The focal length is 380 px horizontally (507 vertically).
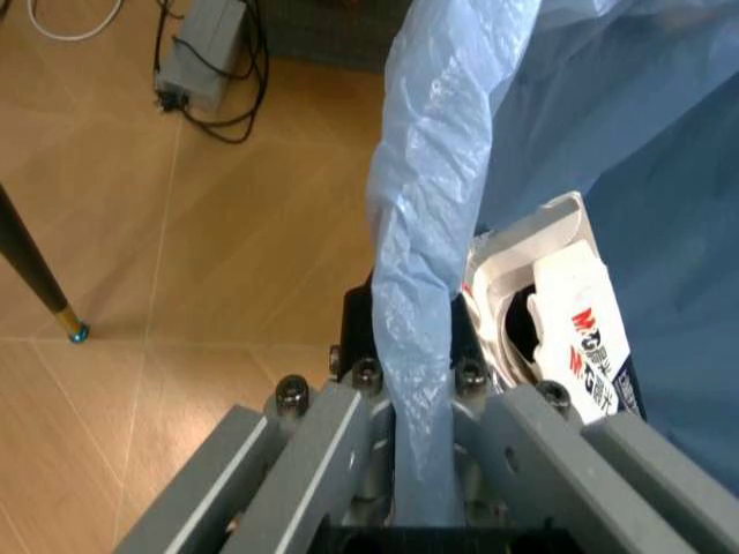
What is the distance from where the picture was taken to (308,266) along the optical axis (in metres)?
0.861

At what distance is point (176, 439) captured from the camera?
713 mm

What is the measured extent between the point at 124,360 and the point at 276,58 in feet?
2.221

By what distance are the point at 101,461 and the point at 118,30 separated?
0.791 m

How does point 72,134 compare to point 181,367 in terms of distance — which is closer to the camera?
point 181,367

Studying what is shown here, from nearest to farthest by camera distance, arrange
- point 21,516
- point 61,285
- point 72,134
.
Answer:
point 21,516
point 61,285
point 72,134

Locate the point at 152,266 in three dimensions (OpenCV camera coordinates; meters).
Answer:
(-0.464, -0.021, 0.799)

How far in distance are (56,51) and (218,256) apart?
575 millimetres

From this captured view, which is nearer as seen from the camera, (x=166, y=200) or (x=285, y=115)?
(x=166, y=200)

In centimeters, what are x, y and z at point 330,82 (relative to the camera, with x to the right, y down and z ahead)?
(-10.6, -40.2, 102.2)

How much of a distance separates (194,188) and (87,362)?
0.345 metres

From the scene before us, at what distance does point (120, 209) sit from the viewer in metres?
0.820

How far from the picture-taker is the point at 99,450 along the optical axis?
2.240 feet

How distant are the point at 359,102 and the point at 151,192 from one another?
541 mm

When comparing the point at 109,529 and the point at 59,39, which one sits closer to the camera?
the point at 109,529

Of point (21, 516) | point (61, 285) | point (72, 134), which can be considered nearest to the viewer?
point (21, 516)

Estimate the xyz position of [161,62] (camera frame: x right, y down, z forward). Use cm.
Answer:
(-53.1, -41.3, 94.7)

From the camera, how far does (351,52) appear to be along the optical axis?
3.336 feet

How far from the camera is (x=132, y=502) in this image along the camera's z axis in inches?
26.36

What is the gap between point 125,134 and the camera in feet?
2.865

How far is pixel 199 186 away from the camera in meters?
0.870

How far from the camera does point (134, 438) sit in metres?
0.700

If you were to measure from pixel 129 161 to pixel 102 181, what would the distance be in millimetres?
67
